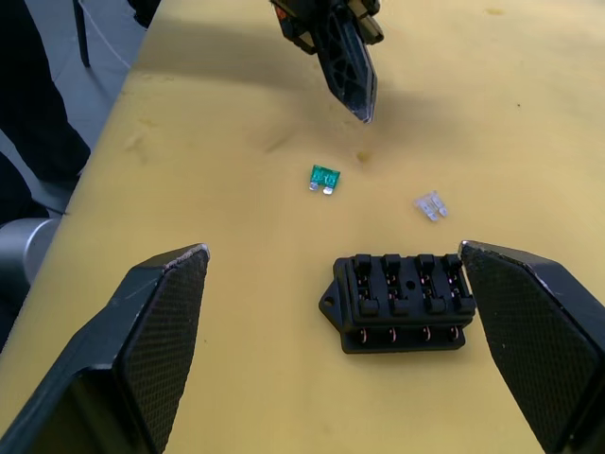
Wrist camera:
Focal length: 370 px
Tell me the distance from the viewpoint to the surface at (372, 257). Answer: 19.9 cm
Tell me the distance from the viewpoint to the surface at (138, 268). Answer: 7.7 cm
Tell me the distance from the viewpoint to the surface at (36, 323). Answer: 18.3 cm
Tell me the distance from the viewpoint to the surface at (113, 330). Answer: 6.1 cm
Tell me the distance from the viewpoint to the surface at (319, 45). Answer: 26.2 cm
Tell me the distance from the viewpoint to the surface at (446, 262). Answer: 19.5 cm
